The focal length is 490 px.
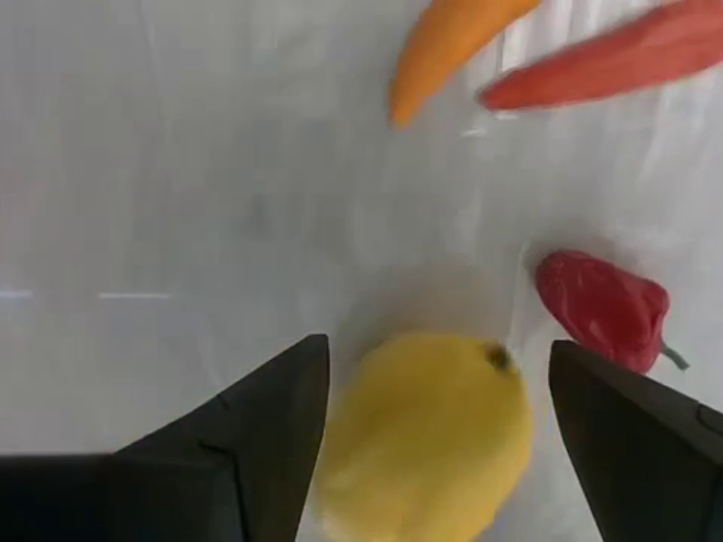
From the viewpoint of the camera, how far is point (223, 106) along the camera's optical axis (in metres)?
0.117

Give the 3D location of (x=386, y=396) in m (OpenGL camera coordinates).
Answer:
(0.006, -0.030, -0.115)

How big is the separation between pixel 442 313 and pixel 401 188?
3.7 cm

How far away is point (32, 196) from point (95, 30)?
0.148 feet

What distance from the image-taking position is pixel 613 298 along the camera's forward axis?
11.4cm

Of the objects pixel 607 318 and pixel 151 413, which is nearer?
pixel 607 318

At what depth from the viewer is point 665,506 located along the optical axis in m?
0.065

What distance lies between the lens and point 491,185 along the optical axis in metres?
0.120

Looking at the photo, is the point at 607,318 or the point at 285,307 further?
the point at 285,307

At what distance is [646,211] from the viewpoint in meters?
0.119

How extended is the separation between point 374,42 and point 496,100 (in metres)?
0.030

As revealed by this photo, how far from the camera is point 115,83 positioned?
0.382 ft

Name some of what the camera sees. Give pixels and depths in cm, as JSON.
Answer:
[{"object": "yellow fruit", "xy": [431, 437], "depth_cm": 10.8}, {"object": "red berry", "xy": [609, 309], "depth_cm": 11.3}]

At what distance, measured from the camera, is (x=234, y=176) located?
12.4cm

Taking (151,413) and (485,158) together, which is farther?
(151,413)

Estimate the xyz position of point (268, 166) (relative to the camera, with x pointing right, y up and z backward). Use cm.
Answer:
(-2.2, 2.6, -12.2)

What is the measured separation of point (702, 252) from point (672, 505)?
3.33 inches

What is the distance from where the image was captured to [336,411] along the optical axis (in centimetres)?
12.2
